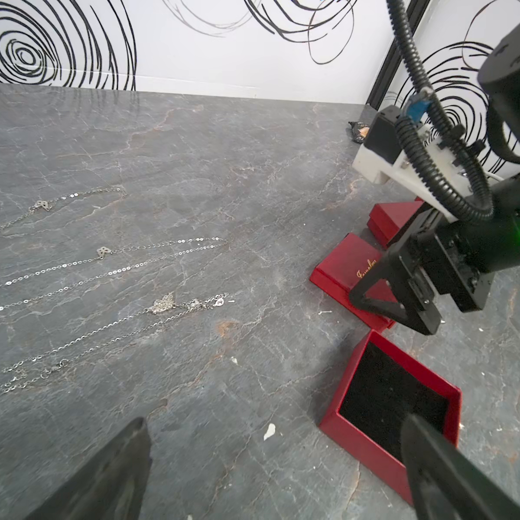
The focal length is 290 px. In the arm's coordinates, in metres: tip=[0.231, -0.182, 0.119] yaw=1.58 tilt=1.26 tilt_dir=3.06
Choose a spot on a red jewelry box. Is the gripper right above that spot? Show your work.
Red jewelry box: at (391, 215)
Spot straight below the gripper: (219, 491)
Error right in the image ≈ 0.173 m
Error up in the image ≈ 0.263 m
Image right, in the arm's axes = (cos(yaw), sin(yaw)) = (cos(1.58), sin(1.58)) = (-0.009, 1.000)
Image up, in the arm's axes = (-sin(yaw), cos(yaw)) = (-1.000, -0.009)
Move = error right × image right + error up × image up = 0.173 × (-0.009, 1.000) + 0.263 × (-1.000, -0.009) = (-0.265, 0.171) m
New position = tip + move = (0.231, -0.182) + (-0.265, 0.171) = (-0.034, -0.011) m
Length of the move = √((-0.265)² + 0.171²) = 0.315 m
Lined up (within 0.02 m)? 0.315 ≥ 0.02, so no
